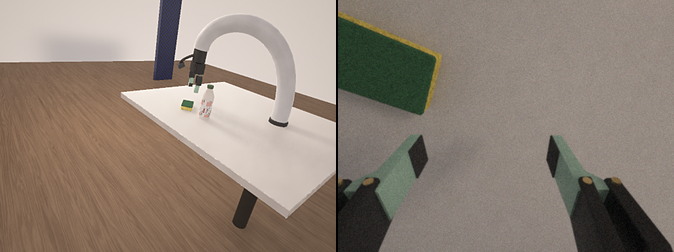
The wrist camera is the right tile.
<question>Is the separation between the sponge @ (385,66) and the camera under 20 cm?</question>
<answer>yep</answer>
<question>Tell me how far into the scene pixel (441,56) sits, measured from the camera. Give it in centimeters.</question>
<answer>around 16.4 cm</answer>
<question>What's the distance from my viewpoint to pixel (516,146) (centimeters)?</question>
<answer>around 22.2 cm</answer>
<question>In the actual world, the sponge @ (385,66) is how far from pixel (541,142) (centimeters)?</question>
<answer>around 17.9 cm</answer>
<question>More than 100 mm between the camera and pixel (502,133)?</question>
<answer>yep</answer>
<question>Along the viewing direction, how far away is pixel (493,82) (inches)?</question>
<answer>around 7.2 in</answer>
